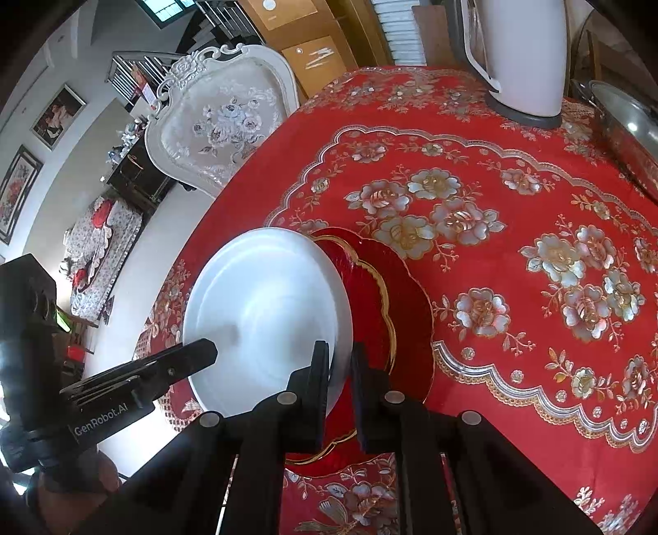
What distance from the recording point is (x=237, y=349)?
0.177m

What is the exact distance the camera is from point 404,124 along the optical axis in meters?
0.314

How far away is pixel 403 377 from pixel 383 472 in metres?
0.086

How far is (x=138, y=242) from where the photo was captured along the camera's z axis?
7.767ft

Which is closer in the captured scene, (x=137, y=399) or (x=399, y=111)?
(x=137, y=399)

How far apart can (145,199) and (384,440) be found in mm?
3435

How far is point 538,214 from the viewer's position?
0.633 ft

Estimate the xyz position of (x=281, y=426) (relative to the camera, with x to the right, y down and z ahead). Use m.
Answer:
(-0.016, 0.043, 0.066)

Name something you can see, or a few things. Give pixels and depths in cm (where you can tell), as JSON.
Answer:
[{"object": "white electric kettle", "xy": [522, 54]}, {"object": "white plate", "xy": [263, 312], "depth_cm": 18.1}, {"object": "steel lidded pot", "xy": [629, 128]}, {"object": "ornate white chair", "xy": [222, 128], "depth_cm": 59.6}]

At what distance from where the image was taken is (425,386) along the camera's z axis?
0.180 m

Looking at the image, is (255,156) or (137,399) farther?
(255,156)

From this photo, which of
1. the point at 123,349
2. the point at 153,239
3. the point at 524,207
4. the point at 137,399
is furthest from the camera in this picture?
the point at 153,239

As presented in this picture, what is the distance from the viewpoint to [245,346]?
178 millimetres

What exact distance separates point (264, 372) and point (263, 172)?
13.27 inches

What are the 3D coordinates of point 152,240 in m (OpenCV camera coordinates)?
(-1.953, -0.445, 2.173)

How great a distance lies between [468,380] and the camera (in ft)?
0.560

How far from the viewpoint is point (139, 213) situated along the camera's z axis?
2323mm
